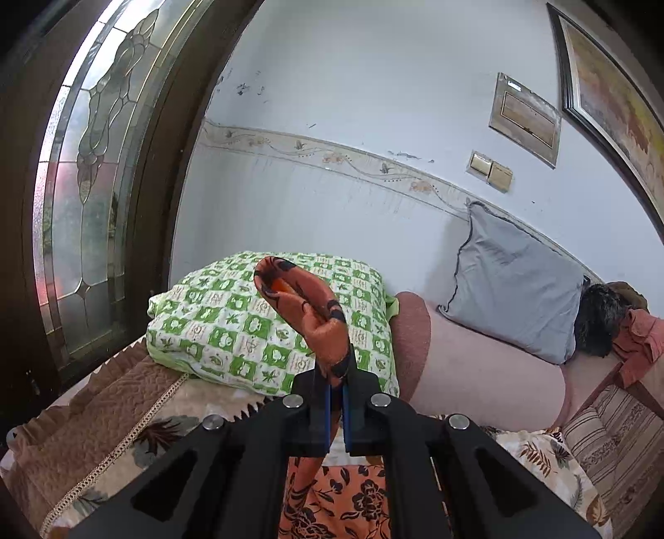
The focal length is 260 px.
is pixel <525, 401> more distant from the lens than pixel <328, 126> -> No.
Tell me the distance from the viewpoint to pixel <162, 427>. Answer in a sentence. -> Looking through the camera, pixel <162, 427> is about 11.3 inches away.
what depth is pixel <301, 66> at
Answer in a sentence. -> From the lens, pixel <301, 66> is about 26.9 inches away.
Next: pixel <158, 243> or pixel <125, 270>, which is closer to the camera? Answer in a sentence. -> Checking pixel <158, 243> against pixel <125, 270>, the one with less depth is pixel <125, 270>.
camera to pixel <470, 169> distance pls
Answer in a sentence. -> Relative to the camera, pixel <470, 169> sits at a depth of 27.2 inches.
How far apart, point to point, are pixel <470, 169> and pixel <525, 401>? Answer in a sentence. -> Measured point to point, pixel <470, 169> and pixel <525, 401> are 29.8 inches apart.
